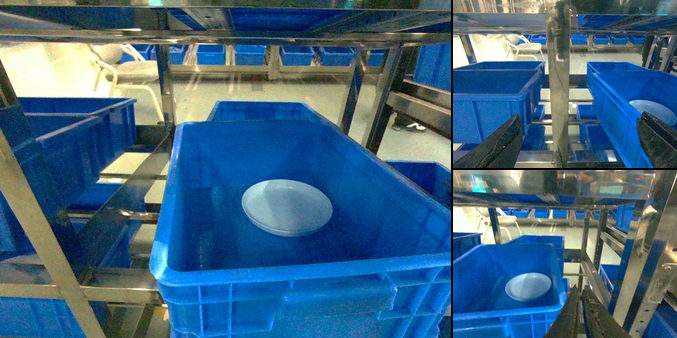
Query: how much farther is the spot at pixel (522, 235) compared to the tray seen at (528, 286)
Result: 0.450m
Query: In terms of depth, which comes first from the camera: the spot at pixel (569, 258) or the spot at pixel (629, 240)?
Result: The spot at pixel (629, 240)
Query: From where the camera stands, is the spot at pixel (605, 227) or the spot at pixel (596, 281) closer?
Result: The spot at pixel (596, 281)
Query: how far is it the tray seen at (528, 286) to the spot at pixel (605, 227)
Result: 0.648m
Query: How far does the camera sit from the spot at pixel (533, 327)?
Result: 0.271m
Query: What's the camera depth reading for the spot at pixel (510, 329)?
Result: 0.260m
